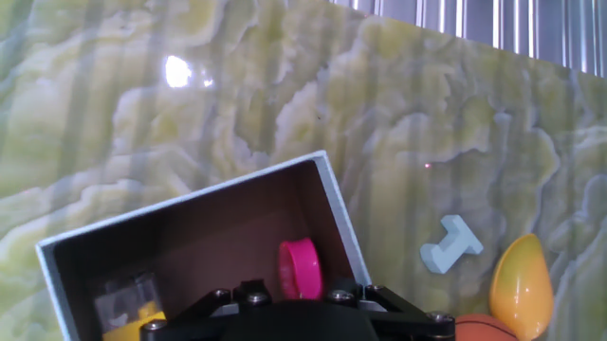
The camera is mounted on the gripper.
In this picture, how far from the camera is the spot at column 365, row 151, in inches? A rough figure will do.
13 in
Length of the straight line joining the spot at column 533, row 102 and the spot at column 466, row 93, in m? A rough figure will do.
0.07 m
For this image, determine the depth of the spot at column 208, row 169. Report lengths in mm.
283 mm
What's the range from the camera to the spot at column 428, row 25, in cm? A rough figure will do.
36 cm
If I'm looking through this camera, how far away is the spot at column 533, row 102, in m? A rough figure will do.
0.38 m
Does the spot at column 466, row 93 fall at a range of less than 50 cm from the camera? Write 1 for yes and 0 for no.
1
